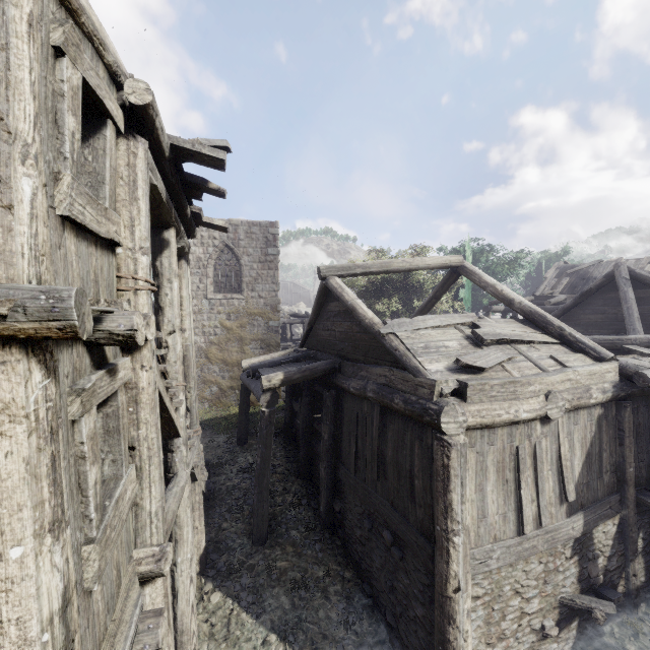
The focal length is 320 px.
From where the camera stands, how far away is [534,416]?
20.4 feet

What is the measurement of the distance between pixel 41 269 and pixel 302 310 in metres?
54.0

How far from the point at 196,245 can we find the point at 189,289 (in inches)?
433

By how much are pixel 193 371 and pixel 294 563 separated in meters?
5.68

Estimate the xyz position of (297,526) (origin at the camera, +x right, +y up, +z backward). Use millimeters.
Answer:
(-831, -5995, -9664)

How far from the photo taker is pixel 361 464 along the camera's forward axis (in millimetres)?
8109

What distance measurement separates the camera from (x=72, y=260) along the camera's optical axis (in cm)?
265

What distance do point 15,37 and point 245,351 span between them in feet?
56.2

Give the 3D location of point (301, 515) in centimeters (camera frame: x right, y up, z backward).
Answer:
(-74, -590, -1006)

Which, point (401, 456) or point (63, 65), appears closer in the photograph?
point (63, 65)

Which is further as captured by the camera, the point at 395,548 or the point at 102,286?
the point at 395,548

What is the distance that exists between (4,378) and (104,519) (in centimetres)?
167

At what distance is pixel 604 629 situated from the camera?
686 centimetres

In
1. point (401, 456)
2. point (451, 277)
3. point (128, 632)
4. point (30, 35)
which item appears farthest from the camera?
point (451, 277)

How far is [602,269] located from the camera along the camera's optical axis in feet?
81.3

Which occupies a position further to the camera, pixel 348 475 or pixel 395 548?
pixel 348 475

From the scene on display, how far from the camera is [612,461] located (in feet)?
23.7

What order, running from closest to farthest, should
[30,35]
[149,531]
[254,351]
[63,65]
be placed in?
[30,35]
[63,65]
[149,531]
[254,351]

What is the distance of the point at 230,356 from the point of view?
60.3 feet

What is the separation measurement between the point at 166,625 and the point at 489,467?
17.5ft

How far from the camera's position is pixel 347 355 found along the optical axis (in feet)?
30.6

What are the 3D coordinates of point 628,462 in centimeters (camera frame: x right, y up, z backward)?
(674, -306, -723)

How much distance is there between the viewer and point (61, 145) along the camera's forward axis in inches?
99.7
